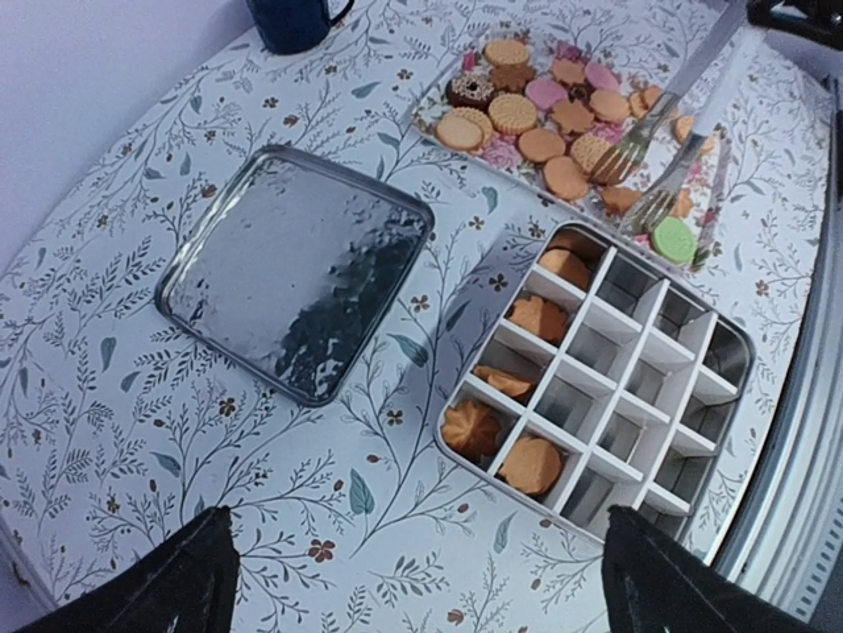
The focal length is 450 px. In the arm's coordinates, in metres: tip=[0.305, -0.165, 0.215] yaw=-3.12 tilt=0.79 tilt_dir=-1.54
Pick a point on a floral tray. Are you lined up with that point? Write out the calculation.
Floral tray: pixel (502, 157)
Going straight down, the gripper lands at: (422, 490)
Offset right in the image: about 0.072 m
Offset up in the image: about 0.274 m
Image right, in the arm's axes = (cos(yaw), sin(yaw)) = (cos(-3.12), sin(-3.12)) = (-1.000, -0.022)
Image up, in the arm's axes = (-sin(yaw), cos(yaw)) = (0.022, -1.000)
Move = offset right * image right + offset up * image up = 0.072 * (-1.000, -0.022) + 0.274 * (0.022, -1.000) = (-0.066, -0.276) m
New position = tip + move = (0.305, -0.165) + (-0.066, -0.276) = (0.239, -0.441) m
Length of the move = sqrt((-0.066)^2 + (-0.276)^2) = 0.284 m
Lined up (within 0.02 m)? 0.284 >= 0.02, so no
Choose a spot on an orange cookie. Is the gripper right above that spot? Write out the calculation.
Orange cookie: pixel (514, 115)
Going straight down, the gripper lands at: (422, 490)
Offset right in the image: about 0.087 m
Offset up in the image: about 0.315 m
Image right, in the arm's axes = (cos(yaw), sin(yaw)) = (cos(-3.12), sin(-3.12)) = (-1.000, -0.022)
Image up, in the arm's axes = (-sin(yaw), cos(yaw)) = (0.022, -1.000)
Move = offset right * image right + offset up * image up = 0.087 * (-1.000, -0.022) + 0.315 * (0.022, -1.000) = (-0.080, -0.317) m
New position = tip + move = (0.305, -0.165) + (-0.080, -0.317) = (0.225, -0.482) m
Length of the move = sqrt((-0.080)^2 + (-0.317)^2) = 0.327 m
Lined up (within 0.02 m)? 0.327 >= 0.02, so no
